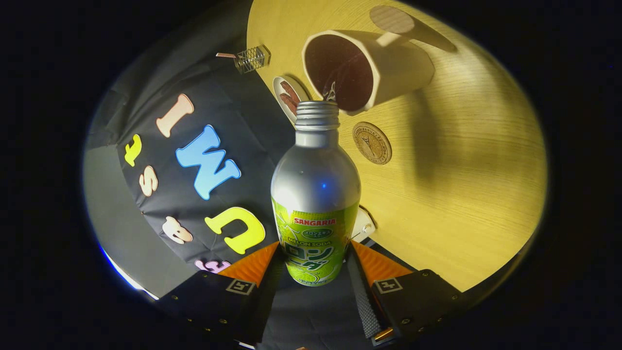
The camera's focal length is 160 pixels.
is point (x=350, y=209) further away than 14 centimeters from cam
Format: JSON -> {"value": false}
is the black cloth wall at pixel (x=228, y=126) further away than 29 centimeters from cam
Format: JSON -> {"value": true}
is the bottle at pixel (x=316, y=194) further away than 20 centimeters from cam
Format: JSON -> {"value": false}
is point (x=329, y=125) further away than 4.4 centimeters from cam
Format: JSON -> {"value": true}
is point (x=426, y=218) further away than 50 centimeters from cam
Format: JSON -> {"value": false}
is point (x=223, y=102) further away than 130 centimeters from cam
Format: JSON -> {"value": false}
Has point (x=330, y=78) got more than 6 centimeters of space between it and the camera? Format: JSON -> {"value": true}
